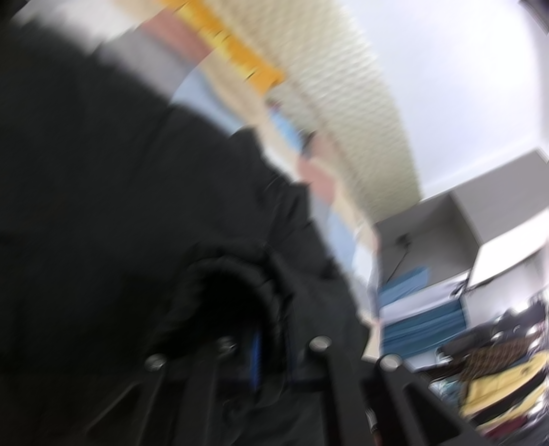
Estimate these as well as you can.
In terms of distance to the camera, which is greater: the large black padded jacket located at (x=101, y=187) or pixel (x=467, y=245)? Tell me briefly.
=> Pixel (x=467, y=245) is further.
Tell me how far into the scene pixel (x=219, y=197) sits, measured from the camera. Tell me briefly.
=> About 25.1 cm.
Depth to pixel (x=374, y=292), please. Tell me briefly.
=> About 103.6 cm.
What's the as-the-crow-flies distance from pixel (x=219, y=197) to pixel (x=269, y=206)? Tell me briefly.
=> Roughly 11.4 cm in a straight line.
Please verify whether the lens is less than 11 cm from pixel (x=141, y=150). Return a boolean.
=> false
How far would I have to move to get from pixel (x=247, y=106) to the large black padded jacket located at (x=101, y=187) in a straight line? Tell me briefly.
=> 46.9 cm or so.
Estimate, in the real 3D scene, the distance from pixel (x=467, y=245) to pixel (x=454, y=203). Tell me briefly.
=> Around 30.7 cm.
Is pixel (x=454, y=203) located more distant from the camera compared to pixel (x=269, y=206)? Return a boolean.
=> true
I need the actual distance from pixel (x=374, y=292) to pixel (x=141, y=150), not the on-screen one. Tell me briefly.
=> 114.0 cm
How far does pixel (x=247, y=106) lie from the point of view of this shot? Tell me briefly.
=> I'd estimate 51.4 cm.
